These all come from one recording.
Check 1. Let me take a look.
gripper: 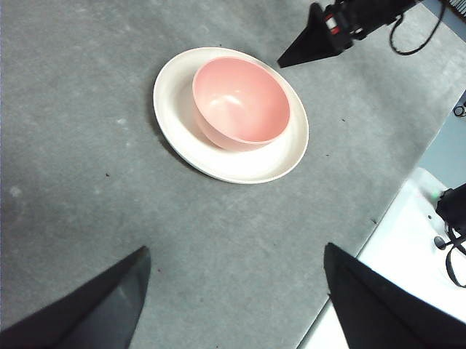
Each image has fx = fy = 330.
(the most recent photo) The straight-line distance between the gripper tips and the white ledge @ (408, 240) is 0.391 m.
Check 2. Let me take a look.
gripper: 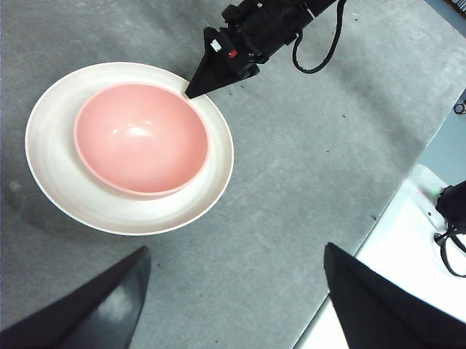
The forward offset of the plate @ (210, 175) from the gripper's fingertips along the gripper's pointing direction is 0.225 m.
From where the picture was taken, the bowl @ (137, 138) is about 0.363 m away.
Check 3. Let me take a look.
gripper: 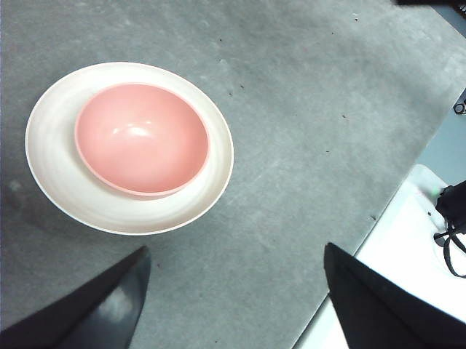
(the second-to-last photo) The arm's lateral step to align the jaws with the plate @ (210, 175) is 0.031 m to the left.
